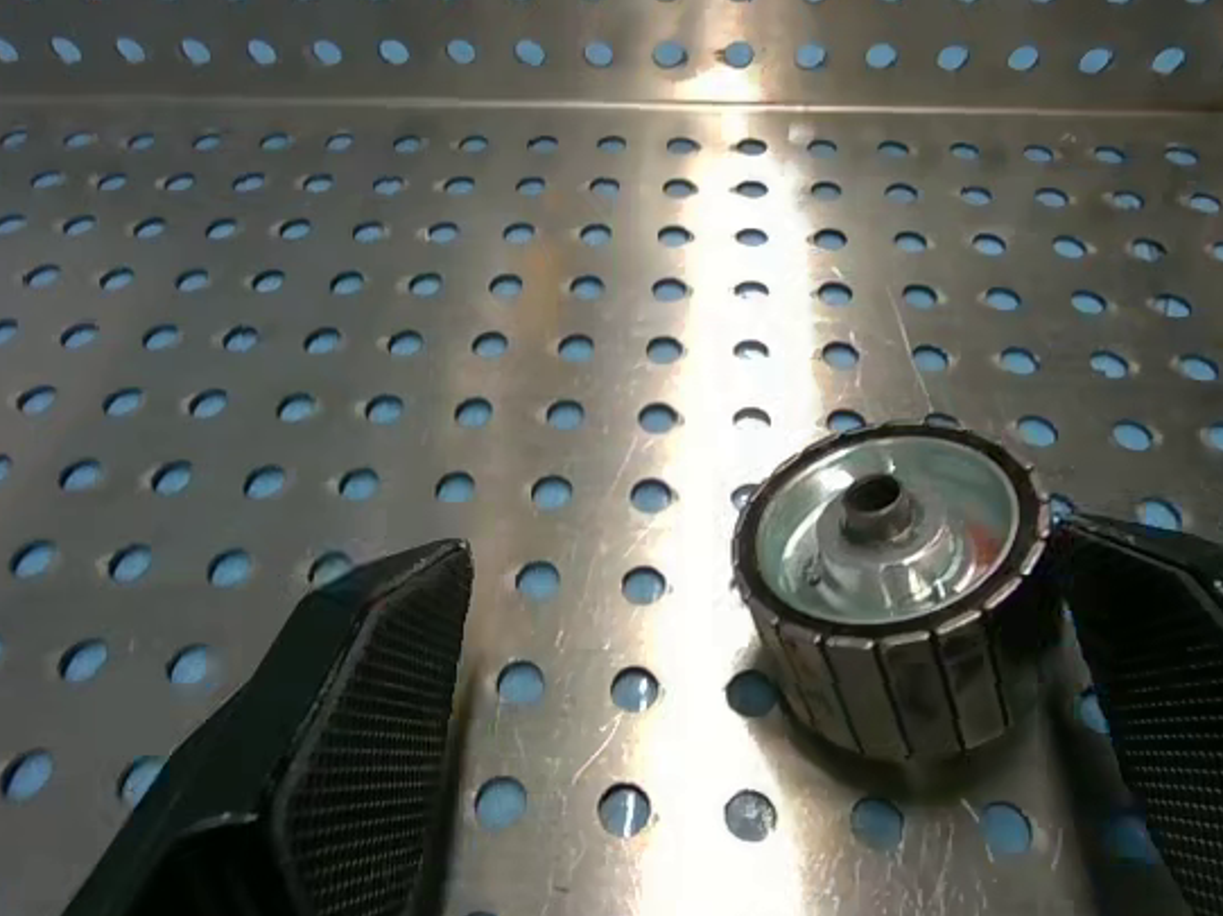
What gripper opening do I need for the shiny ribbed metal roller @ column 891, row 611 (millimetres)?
29 millimetres
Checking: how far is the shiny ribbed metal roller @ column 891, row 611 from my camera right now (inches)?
3.7 inches
